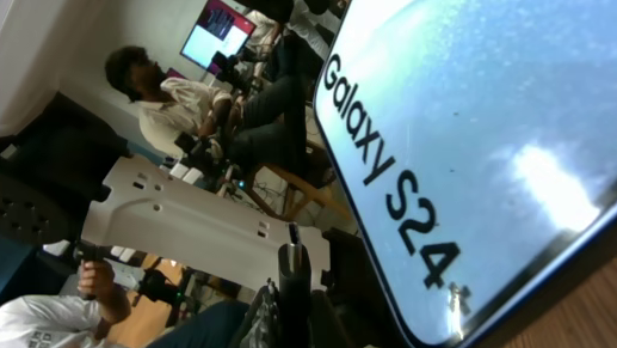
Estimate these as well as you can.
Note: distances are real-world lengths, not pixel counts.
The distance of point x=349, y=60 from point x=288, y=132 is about 1.9 m.
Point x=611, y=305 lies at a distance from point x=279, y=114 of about 1.9 m.
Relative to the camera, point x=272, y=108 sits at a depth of 2.1 m.
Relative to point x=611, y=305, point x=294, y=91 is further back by 1.7 m.
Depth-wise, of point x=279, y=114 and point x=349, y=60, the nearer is point x=349, y=60.
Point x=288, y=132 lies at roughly 1.9 m from the camera.
